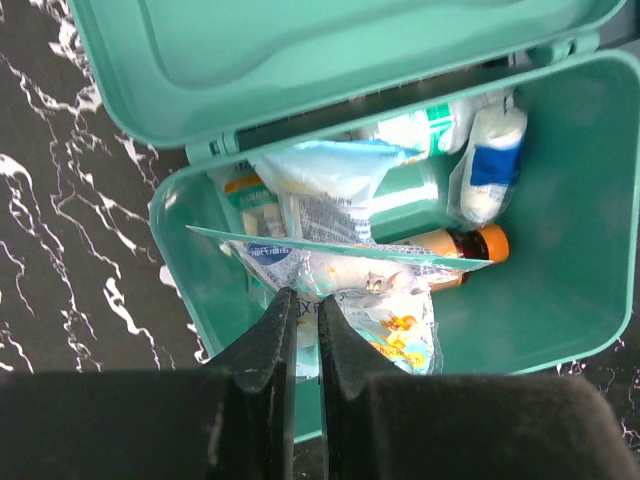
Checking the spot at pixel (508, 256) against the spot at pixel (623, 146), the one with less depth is the spot at pixel (623, 146).
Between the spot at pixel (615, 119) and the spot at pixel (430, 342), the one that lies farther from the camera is the spot at pixel (615, 119).
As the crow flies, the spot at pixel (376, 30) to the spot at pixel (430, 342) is 13 centimeters.
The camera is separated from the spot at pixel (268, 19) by 17 centimeters.
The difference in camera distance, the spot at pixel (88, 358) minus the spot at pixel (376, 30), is 16 centimeters.
